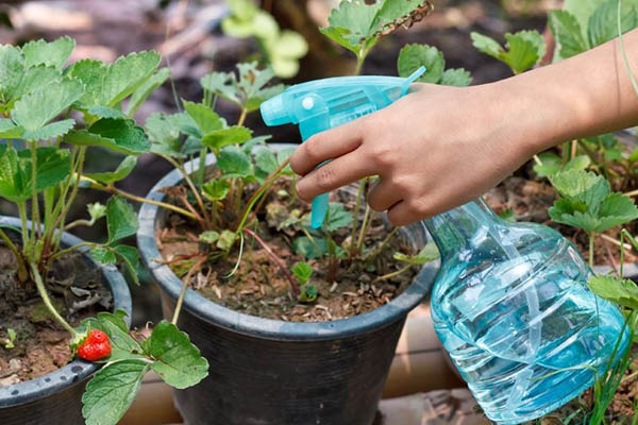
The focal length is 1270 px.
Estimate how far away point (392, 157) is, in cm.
85.0
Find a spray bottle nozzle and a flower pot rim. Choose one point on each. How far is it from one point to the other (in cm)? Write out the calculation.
Spray bottle nozzle: at (333, 109), depth ~ 90.9 cm
Flower pot rim: at (258, 322), depth ~ 97.5 cm
Difference in the image plane ~ 16.7 cm
Depth difference = 97.5 - 90.9 = 6.6 cm
Straight-line distance = sqrt(difference in the image plane**2 + depth difference**2) = sqrt(16.7**2 + 6.6**2) = 18.0 cm
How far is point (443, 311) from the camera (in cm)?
99.1
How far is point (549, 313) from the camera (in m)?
0.966
